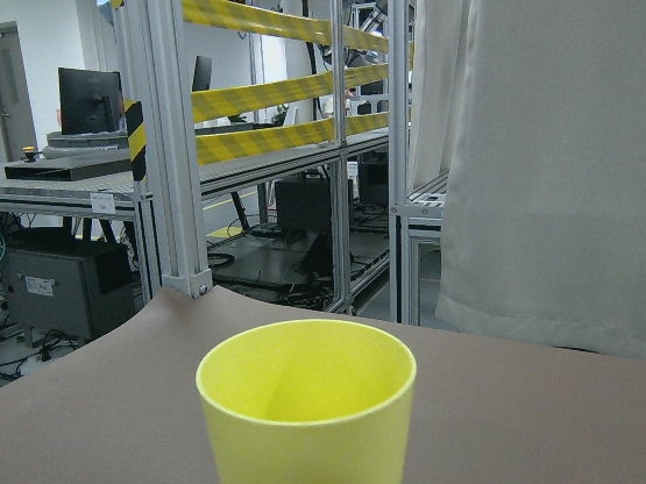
Please report the distance between the lens and the surface at (483, 111). Report lengths in mm. Reply in plain English.
It's roughly 908 millimeters from the lens.
Please report the distance between the lens and the surface at (469, 324). Report lengths in mm. Reply in plain English.
It's roughly 1004 millimeters from the lens.
Please report the distance between the lens and the surface at (271, 21). Report lengths in mm. Reply in plain English.
It's roughly 1795 millimeters from the lens.
Please report the distance between the lens and the surface at (544, 462). Report lengths in mm. Reply in plain English.
It's roughly 272 millimeters from the lens.
Please report the distance between the lens and the surface at (504, 243). Report lengths in mm. Reply in plain English.
It's roughly 947 millimeters from the lens.
Please report the distance between the lens and the surface at (283, 329). Report lengths in mm. Reply in plain English.
It's roughly 230 millimeters from the lens.
